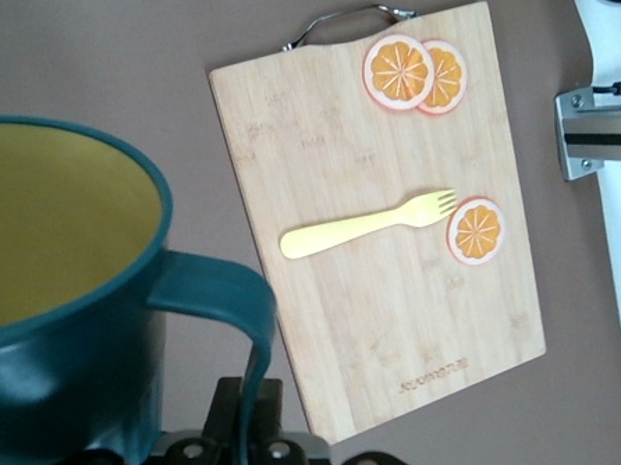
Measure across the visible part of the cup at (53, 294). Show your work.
Actual span ~ 7.9 cm
Endpoints: (53, 121), (53, 461)
Span in the image = 461 - 121 = 340 px
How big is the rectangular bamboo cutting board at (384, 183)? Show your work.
Actual span ~ 32.1 cm
Endpoints: (348, 43), (441, 397)
Span in the image = sqrt((441 - 348)**2 + (397 - 43)**2) = 366 px
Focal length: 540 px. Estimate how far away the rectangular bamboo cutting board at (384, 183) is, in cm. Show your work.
Distance from the camera = focal length * actual span / span in the image = 540 * 32.1 / 366 = 47.4 cm
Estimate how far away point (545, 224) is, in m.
0.509
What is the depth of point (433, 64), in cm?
42.9
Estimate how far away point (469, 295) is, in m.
0.482
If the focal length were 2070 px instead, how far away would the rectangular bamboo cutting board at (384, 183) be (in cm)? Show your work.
Distance from the camera = focal length * actual span / span in the image = 2070 * 32.1 / 366 = 181.5 cm
